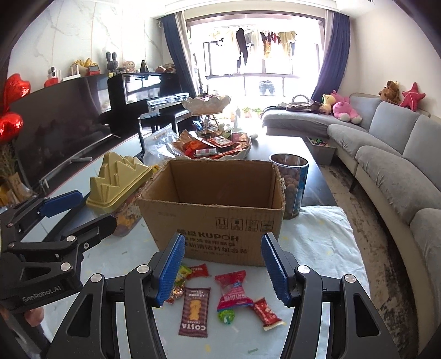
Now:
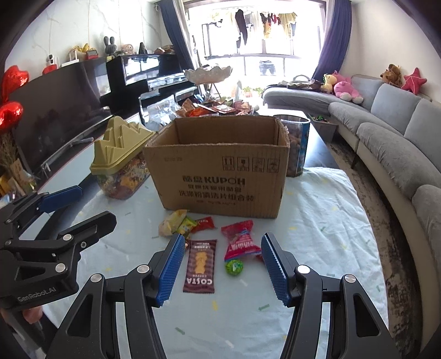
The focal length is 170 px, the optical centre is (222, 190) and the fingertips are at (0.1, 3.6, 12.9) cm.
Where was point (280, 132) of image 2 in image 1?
[276, 184]
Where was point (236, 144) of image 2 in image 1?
[230, 207]
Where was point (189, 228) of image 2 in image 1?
[184, 276]
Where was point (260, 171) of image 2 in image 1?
[253, 230]
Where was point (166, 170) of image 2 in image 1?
[160, 222]
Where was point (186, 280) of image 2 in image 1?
[181, 325]
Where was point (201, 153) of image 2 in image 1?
[195, 212]
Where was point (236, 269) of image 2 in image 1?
[227, 320]
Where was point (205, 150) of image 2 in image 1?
[198, 210]
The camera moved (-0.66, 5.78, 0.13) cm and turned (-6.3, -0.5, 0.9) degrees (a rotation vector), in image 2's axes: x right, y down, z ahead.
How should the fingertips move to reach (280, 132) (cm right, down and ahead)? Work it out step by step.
In image 1: (276, 184)
Lens distortion: too large to triangulate
Depth ~ 28.7 cm
Right of the camera ~ 10.5 cm
Down from the camera ~ -10.6 cm
Offset = (right, down, depth) - fingertips = (10.5, -10.6, 28.7) - (0.1, 3.6, 12.9) = (10.4, -14.2, 15.8) cm
Between the fingers? no
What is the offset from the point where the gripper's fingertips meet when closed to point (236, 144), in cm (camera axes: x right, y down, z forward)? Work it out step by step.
In image 1: (230, 207)
Lens distortion: small
With the camera's turn undone = (230, 207) rotated by (6.3, 0.5, -0.9) degrees = (232, 188)
Disparity in y = 188 - 144 = 44 px
Pixels from centre = 188 - 190 = -2 px
Depth = (focal length * move down - pixels from centre * move ahead) / disparity = (170 * 5.78 - (-2) * 0.13) / 44 = (982.6 - (-0.26)) / 44 = 982.86 / 44 = 22.3 cm
Right of the camera = (x - centre x) * depth / focal length = (236 - 222) * 22.3 / 170 = 1.8 cm
Down from the camera = (y - centre y) * depth / focal length = (144 - 190) * 22.3 / 170 = -6.0 cm
Offset = (right, down, depth) - fingertips = (1.8, -6.0, 22.3) - (0.1, 3.6, 12.9) = (1.7, -9.6, 9.4) cm
Between the fingers? no
